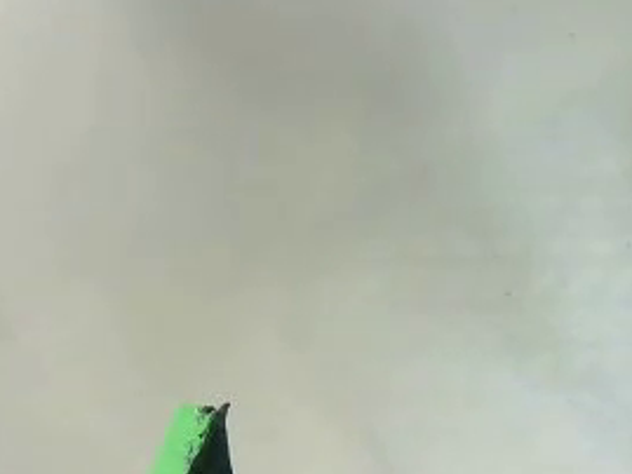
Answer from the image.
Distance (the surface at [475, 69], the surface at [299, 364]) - 129 millimeters
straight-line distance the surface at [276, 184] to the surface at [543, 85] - 106 millimeters
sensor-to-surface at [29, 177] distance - 326 millimeters
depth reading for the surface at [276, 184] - 316 millimeters
